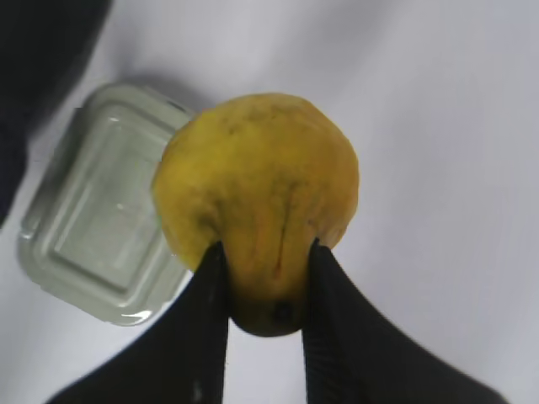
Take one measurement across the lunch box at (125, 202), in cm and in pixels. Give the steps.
Physical span ≈ 14.7 cm
Opposite edges: (76, 306), (173, 101)
Span in pixels = √((173 - 76)² + (306 - 101)²) = 227 px
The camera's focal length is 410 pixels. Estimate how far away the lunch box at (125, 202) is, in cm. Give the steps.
Distance = focal length × physical span / span in pixels = 410 × 14.7 / 227 = 26.6 cm
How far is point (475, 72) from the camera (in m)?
0.318
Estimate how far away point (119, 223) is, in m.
0.264
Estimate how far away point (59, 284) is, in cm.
26.7
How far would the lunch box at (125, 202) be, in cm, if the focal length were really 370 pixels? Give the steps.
Distance = focal length × physical span / span in pixels = 370 × 14.7 / 227 = 24.0 cm
